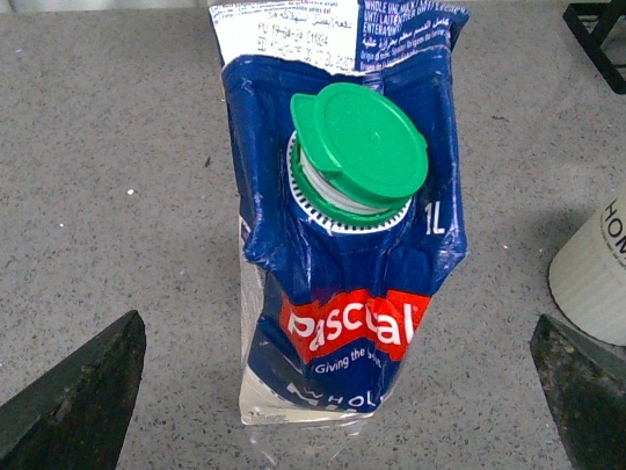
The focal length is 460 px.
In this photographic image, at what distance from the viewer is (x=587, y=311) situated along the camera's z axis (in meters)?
0.283

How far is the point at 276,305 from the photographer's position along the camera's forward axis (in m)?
0.114

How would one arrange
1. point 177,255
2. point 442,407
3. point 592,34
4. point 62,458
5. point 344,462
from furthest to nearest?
1. point 592,34
2. point 177,255
3. point 442,407
4. point 344,462
5. point 62,458

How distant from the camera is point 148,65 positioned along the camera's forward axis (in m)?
0.419

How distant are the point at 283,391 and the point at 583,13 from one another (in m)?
0.563

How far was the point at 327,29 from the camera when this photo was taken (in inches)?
4.55

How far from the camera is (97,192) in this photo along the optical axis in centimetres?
33.0

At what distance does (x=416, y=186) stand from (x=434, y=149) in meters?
0.015

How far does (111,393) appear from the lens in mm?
83

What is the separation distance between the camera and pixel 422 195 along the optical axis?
0.110 m

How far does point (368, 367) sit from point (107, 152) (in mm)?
303

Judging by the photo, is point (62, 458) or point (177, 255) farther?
point (177, 255)

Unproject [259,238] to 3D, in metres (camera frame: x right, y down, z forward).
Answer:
(-0.011, 0.001, 0.097)

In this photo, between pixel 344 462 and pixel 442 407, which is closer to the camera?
pixel 344 462

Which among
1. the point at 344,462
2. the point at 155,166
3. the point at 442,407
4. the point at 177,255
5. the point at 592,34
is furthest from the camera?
the point at 592,34

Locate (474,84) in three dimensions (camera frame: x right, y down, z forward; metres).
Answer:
(0.149, -0.139, 0.437)

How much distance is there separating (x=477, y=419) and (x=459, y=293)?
80 mm

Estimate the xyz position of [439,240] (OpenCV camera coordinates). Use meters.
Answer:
(0.028, 0.001, 0.105)

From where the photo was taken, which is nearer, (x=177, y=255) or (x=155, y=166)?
(x=177, y=255)

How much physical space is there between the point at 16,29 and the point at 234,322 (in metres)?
0.382

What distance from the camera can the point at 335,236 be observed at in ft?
0.350

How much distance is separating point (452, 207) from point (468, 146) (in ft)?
1.001

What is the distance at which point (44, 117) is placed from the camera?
14.59 inches
